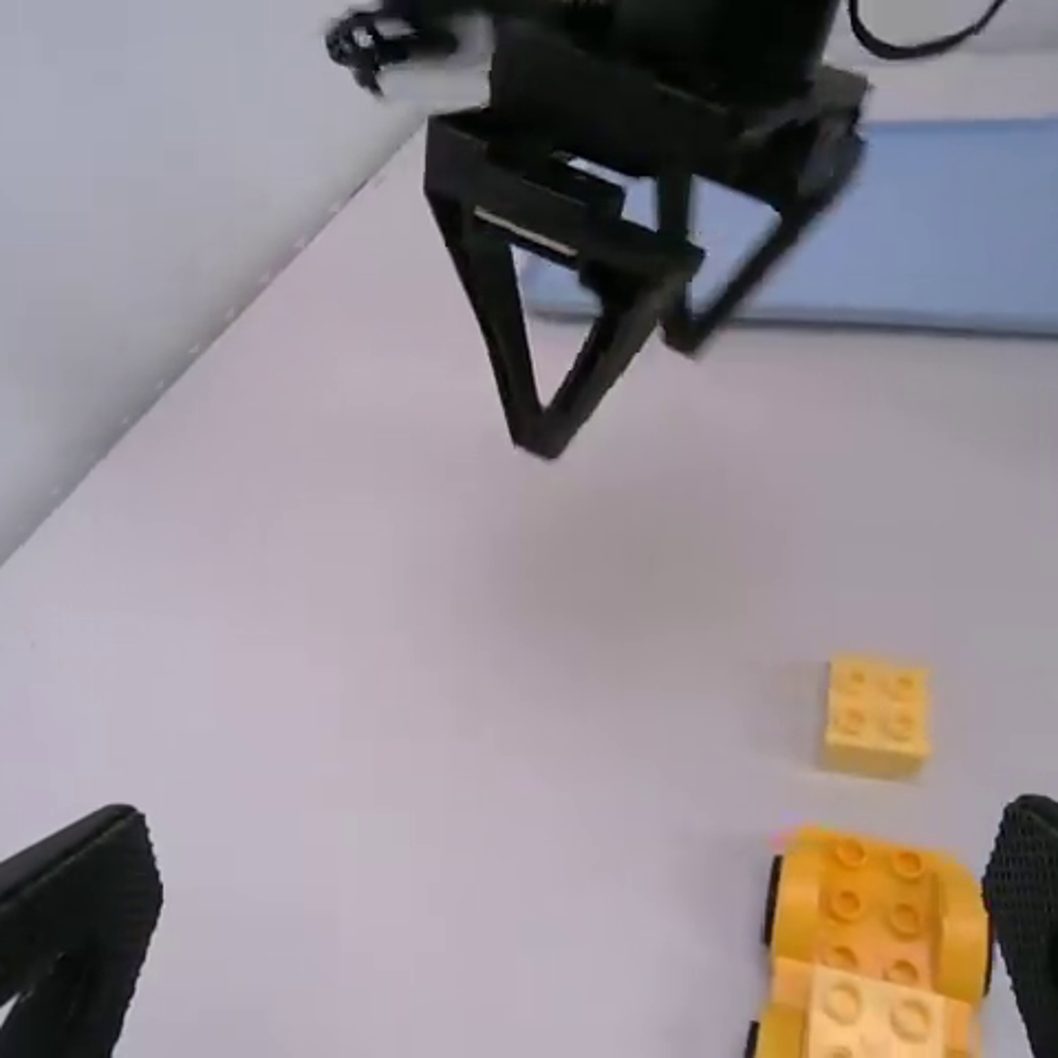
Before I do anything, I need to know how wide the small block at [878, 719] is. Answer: About 3.4 cm, judging by the image.
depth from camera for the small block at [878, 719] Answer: Somewhere near 29.3 cm.
